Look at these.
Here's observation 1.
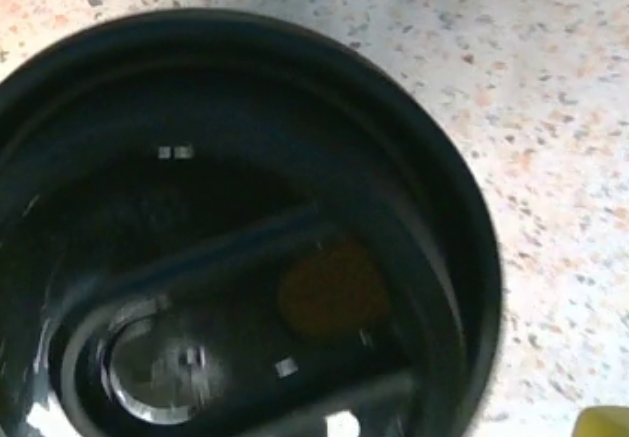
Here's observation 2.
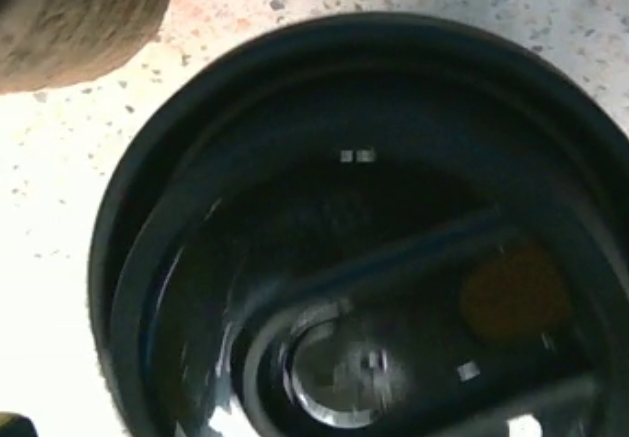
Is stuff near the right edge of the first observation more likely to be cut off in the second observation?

yes

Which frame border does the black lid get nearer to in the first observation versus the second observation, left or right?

left

